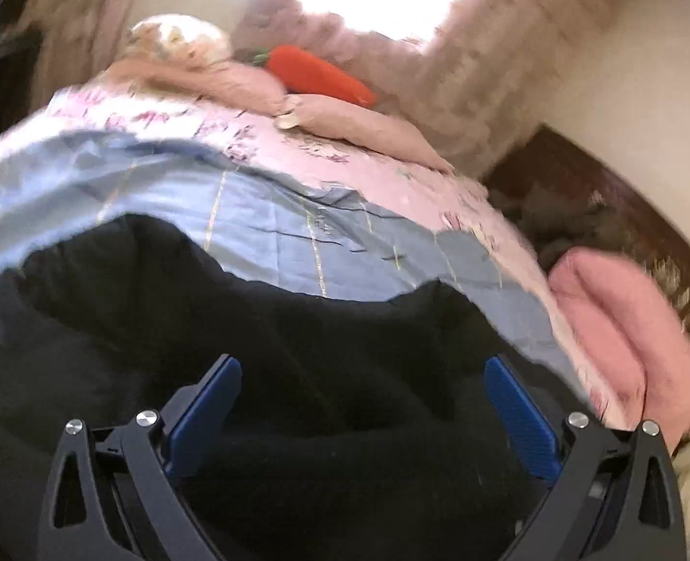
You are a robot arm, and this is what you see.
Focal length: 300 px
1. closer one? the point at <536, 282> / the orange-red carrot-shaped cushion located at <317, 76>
The point at <536, 282> is nearer the lens.
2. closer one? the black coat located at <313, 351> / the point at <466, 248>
The black coat located at <313, 351> is nearer the lens.
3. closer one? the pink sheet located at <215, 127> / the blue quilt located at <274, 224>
The blue quilt is nearer the lens.
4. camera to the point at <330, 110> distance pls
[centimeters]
Roughly 83.9 centimeters from the viewpoint.
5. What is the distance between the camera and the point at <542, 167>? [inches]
Depth: 50.3 inches.
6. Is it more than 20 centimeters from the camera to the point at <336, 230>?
Yes.
